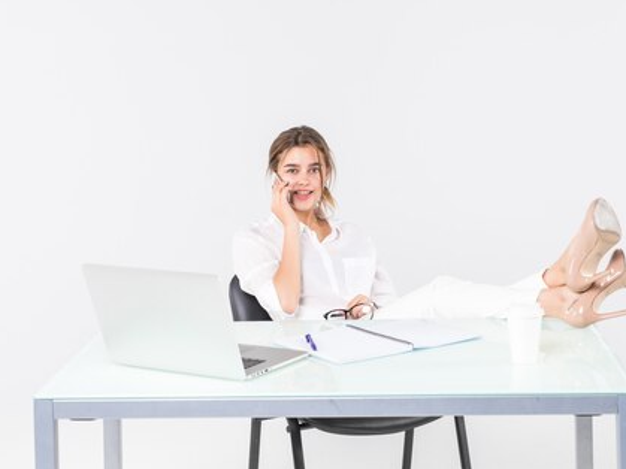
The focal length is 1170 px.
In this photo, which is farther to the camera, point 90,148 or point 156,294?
point 90,148

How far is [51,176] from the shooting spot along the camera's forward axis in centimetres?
529

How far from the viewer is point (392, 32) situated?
546 cm

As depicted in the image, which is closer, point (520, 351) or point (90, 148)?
point (520, 351)

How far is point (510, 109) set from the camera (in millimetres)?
5463

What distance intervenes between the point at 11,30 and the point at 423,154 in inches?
77.4

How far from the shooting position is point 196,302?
79.7 inches

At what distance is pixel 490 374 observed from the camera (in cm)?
208

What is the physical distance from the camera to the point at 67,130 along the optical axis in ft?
17.4

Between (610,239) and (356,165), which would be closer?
(610,239)

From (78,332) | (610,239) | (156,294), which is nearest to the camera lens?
(156,294)

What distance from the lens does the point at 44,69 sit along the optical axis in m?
5.26

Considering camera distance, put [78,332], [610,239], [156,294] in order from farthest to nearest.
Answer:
[78,332] > [610,239] > [156,294]

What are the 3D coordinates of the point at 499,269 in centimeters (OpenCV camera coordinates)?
(87, 16, 544)

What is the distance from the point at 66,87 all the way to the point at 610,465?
295 cm

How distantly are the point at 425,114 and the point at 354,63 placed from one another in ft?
1.33

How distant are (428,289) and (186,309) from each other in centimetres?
123

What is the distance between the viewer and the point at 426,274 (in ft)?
17.5

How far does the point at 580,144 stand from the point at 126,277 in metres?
3.76

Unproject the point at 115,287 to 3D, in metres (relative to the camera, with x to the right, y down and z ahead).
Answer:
(-0.36, 0.10, 2.14)

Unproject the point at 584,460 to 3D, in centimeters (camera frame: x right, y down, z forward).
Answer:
(61, 51, 264)

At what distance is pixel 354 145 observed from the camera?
5436 mm

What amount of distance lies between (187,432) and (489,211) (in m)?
2.00
